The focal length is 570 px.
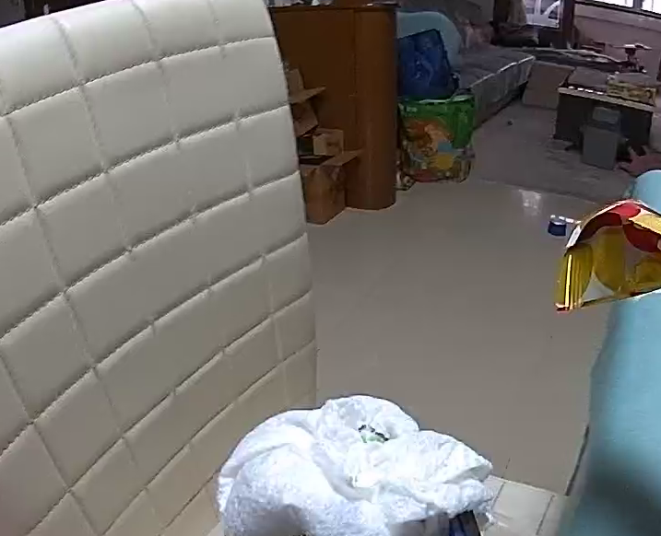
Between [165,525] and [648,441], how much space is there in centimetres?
41.7

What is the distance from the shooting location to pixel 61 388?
353 millimetres

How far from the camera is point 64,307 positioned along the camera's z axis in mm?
351

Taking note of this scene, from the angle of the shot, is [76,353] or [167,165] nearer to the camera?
[76,353]

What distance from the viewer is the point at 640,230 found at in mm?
157

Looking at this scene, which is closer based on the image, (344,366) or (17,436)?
(17,436)

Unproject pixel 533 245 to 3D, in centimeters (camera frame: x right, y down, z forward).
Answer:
(75.4, -10.3, 204.0)

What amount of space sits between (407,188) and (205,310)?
2.184m

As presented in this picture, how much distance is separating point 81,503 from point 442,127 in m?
2.401

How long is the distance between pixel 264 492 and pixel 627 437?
0.655 feet

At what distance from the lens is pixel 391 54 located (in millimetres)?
2137

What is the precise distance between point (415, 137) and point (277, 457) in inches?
99.83

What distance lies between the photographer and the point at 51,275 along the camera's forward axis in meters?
0.342

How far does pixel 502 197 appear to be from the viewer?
2465mm

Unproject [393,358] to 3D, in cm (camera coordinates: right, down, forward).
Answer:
(16.7, 24.1, 149.2)

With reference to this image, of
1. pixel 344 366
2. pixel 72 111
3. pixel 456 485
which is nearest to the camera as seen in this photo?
pixel 456 485

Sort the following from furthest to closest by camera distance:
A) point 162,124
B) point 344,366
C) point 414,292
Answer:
point 414,292
point 344,366
point 162,124

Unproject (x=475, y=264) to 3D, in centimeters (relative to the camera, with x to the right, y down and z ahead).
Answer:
(49.7, -1.9, 192.1)

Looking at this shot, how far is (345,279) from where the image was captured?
6.112 feet

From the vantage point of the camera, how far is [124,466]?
1.347 ft

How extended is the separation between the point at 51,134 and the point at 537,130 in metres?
3.628

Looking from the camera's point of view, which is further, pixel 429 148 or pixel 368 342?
pixel 429 148

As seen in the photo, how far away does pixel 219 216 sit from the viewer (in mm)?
462
